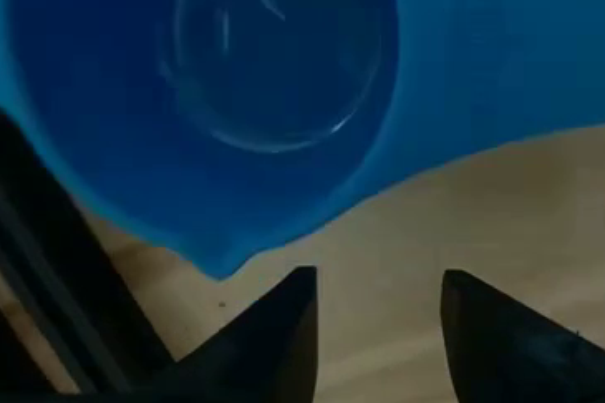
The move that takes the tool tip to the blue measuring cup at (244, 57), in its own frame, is 3.5 cm left, 4.5 cm up and 4.2 cm forward.
